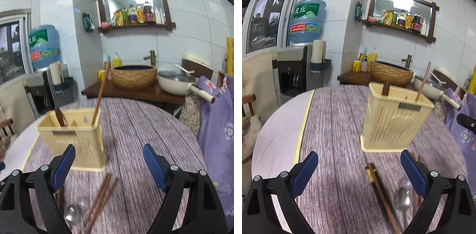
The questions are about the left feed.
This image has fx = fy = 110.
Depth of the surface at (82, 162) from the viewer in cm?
25.2
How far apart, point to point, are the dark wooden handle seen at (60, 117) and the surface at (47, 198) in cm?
22.6
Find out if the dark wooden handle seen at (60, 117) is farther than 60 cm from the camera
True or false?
false
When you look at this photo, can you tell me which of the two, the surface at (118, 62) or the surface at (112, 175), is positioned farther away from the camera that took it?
surface at (118, 62)
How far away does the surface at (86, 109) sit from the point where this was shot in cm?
24.5
